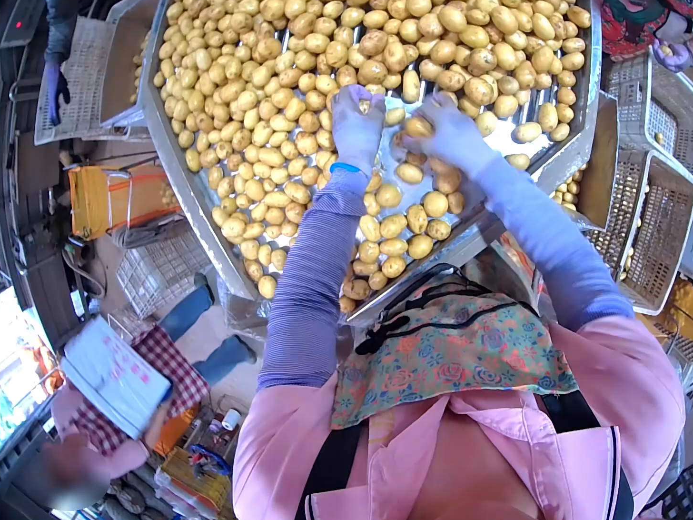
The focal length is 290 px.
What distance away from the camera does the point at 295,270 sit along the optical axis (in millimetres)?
357

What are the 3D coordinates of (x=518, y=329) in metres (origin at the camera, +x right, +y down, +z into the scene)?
(0.171, 0.071, 0.250)

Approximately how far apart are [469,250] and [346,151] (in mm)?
277

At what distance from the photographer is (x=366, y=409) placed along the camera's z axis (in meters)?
0.22

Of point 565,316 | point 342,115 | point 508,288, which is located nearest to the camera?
point 565,316

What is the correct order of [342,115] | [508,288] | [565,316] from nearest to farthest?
1. [565,316]
2. [342,115]
3. [508,288]

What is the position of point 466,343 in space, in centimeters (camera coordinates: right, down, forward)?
(11.8, 8.4, 26.5)

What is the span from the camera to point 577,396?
153 mm

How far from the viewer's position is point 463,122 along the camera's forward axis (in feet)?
1.19

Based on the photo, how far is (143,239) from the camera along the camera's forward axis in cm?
98.3

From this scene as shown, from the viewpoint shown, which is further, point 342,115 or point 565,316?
point 342,115

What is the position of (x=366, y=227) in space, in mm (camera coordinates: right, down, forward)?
(38, -62, 549)

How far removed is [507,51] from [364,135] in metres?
0.29

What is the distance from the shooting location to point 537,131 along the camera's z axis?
1.300ft

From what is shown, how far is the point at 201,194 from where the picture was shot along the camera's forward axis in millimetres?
610

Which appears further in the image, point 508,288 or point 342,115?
point 508,288

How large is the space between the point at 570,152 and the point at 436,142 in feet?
0.84

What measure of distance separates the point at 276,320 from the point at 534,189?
14.62 inches

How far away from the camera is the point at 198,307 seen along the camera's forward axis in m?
1.74

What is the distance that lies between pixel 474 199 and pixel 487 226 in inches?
2.63

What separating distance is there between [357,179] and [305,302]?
17.4 centimetres

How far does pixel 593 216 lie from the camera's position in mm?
633
